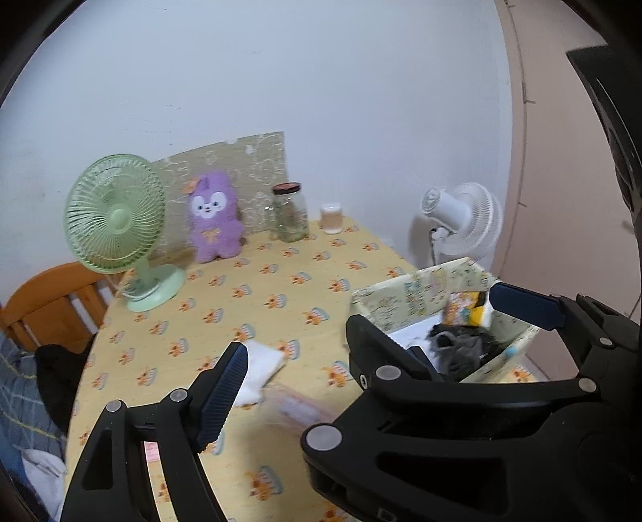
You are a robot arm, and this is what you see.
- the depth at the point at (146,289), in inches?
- roughly 17.9 inches
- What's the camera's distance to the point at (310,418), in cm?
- roughly 23.9 centimetres
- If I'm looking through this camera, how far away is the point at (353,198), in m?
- roughly 0.748 metres
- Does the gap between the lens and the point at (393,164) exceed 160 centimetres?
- no
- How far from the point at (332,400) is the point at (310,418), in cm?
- roughly 4.1 centimetres
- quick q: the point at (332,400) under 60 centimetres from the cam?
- yes
